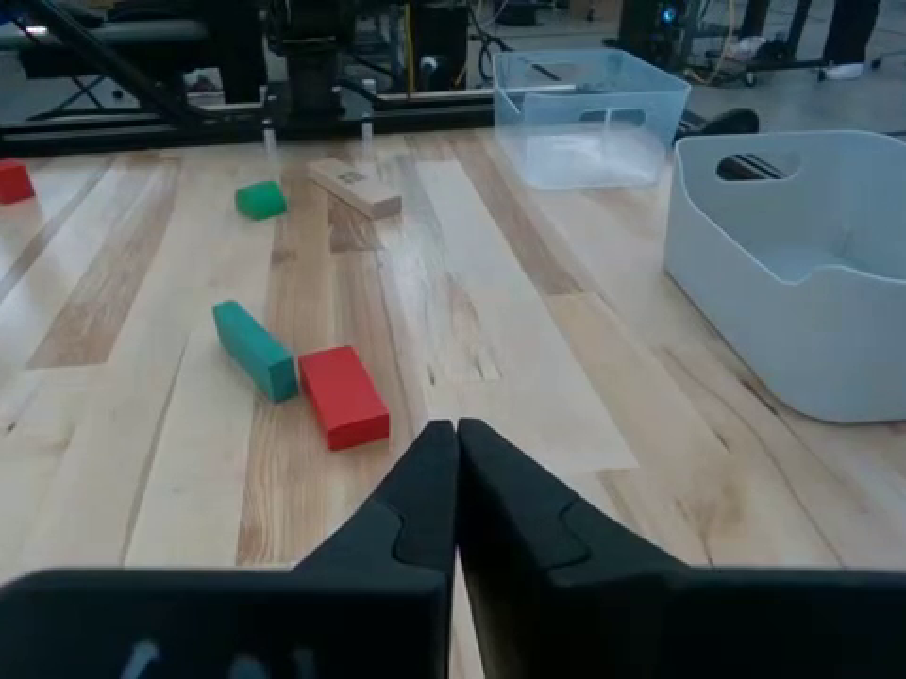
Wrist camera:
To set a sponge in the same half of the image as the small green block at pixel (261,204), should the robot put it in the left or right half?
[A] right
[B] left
[B]

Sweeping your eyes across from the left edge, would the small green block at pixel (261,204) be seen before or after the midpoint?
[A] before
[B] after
[A]

